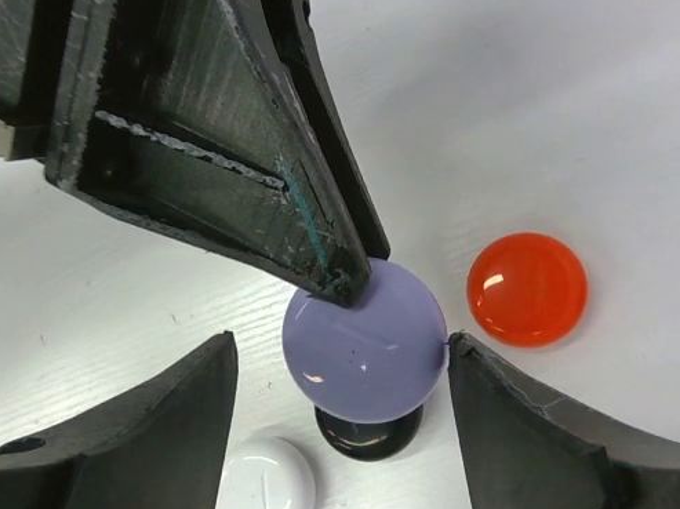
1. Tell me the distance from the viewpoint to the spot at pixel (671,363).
I'd say 21.3 cm.
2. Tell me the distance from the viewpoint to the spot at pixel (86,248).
Somewhere near 31.7 cm.
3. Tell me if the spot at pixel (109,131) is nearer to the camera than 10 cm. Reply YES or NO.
NO
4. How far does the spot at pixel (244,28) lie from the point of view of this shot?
Roughly 12.1 cm from the viewpoint.
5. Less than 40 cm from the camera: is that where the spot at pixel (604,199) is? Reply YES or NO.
YES
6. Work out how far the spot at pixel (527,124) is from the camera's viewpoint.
It's about 25.0 cm away.
